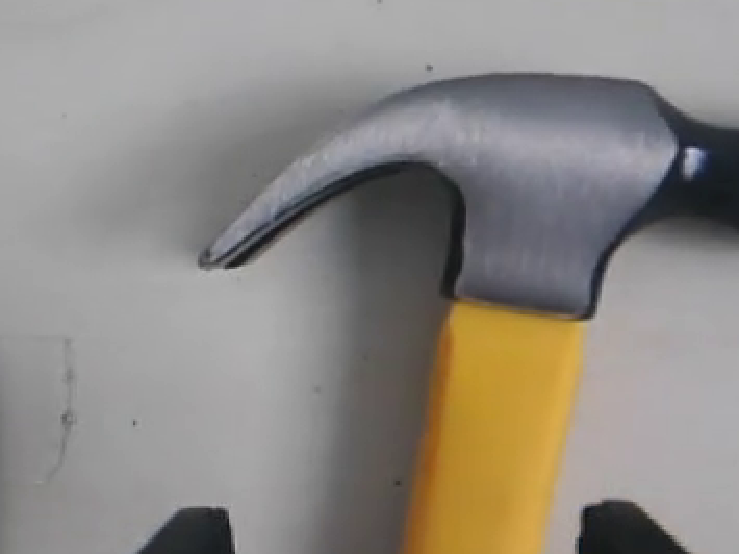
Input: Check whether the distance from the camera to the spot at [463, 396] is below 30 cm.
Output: yes
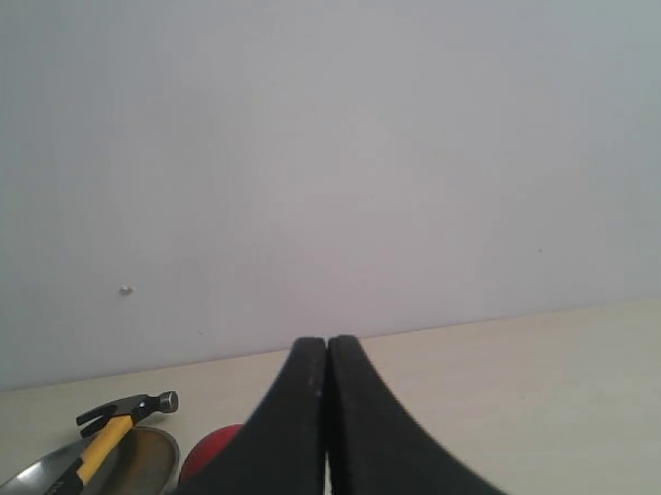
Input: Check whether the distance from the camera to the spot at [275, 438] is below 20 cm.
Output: yes
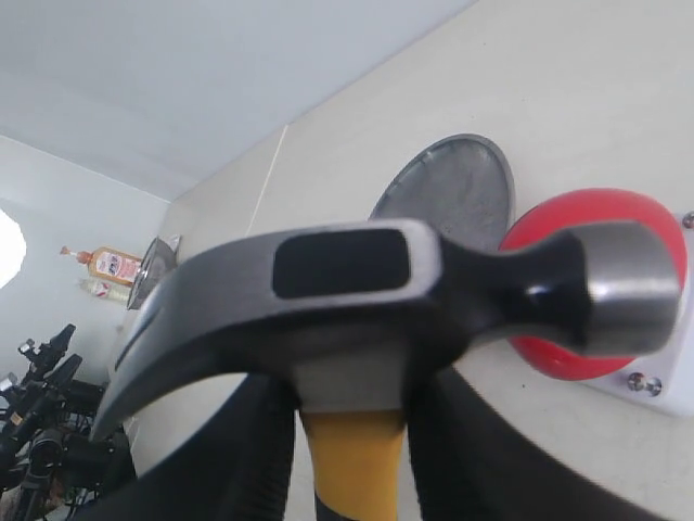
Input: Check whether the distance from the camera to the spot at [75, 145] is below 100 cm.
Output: no
